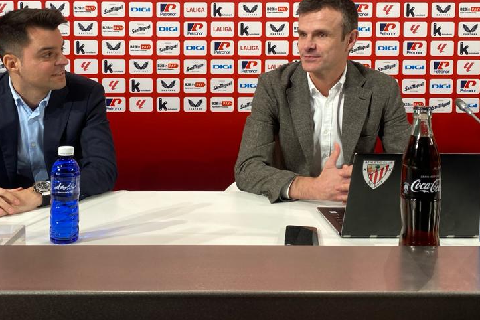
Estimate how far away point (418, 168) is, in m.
0.945
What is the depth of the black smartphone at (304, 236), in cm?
113.5
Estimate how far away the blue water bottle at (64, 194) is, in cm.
118.0
